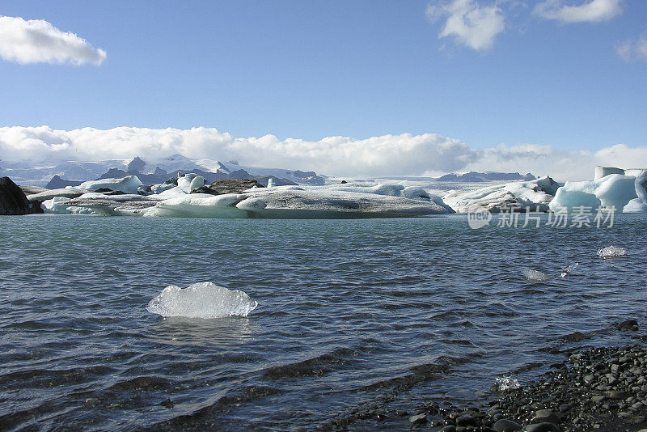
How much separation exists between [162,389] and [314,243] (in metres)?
15.1

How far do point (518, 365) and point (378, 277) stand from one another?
19.2 feet

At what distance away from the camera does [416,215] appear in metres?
44.7

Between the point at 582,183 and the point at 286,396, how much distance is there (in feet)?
177

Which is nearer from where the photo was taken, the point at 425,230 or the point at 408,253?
the point at 408,253

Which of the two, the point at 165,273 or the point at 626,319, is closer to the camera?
the point at 626,319

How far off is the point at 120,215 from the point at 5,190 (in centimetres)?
1259

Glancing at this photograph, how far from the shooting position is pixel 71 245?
1878 centimetres

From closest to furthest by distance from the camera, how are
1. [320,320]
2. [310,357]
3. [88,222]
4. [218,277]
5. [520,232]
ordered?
1. [310,357]
2. [320,320]
3. [218,277]
4. [520,232]
5. [88,222]

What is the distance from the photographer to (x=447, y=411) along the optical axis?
13.8 feet

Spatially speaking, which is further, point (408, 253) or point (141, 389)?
point (408, 253)

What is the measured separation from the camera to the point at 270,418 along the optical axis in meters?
4.09

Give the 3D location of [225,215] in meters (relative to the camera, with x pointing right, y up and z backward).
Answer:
(-8.82, 0.04, -45.28)

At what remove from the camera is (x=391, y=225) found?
3494 centimetres

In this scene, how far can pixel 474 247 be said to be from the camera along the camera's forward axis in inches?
742

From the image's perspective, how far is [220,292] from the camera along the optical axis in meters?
7.54

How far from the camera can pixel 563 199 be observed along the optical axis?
52906 millimetres

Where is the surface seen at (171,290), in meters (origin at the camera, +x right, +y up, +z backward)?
(-2.25, -1.11, -7.49)

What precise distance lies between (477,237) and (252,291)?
1755cm

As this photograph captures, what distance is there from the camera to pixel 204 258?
14.9 meters

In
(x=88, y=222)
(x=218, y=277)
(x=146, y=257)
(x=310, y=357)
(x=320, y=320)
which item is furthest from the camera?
(x=88, y=222)

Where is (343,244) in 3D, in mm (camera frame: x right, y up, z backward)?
(764, -1107, -19453)

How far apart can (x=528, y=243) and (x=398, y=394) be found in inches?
713
